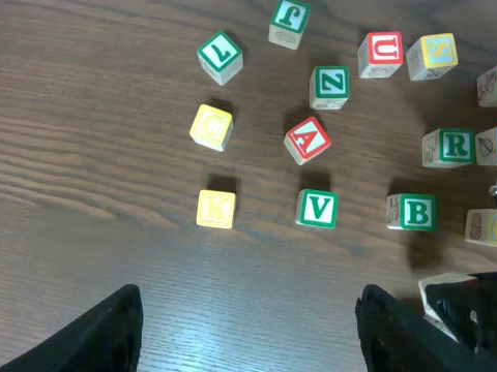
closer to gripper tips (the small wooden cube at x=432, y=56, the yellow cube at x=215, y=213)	the yellow cube
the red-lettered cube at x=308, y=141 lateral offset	right 53 millimetres
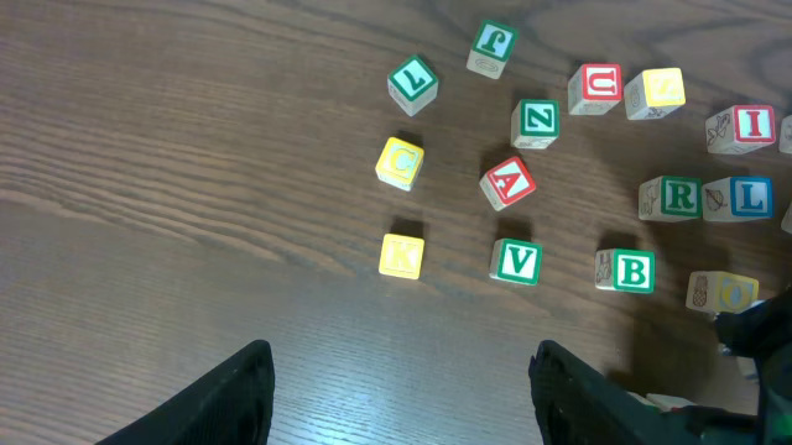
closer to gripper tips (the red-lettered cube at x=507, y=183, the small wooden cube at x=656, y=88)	the red-lettered cube
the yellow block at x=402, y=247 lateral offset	right 3 millimetres
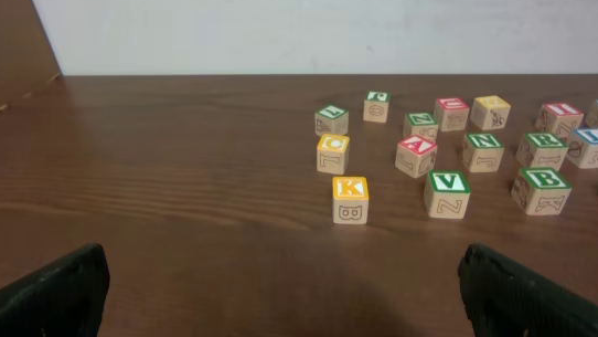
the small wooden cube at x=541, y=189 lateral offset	right 220 millimetres
